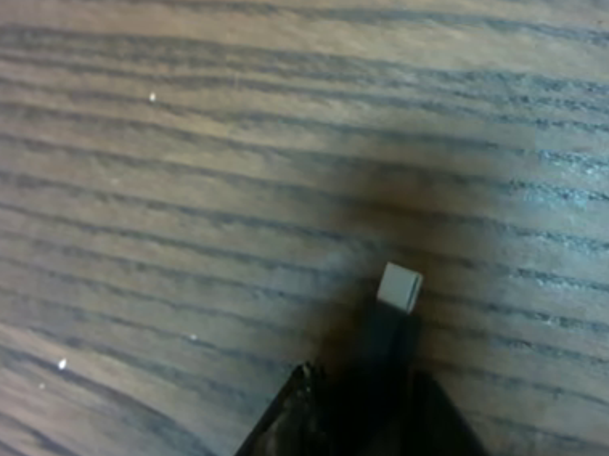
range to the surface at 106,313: 0.114 metres
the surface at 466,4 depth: 0.099 metres
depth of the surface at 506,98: 0.096 metres
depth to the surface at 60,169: 0.119 metres
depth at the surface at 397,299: 0.099 metres
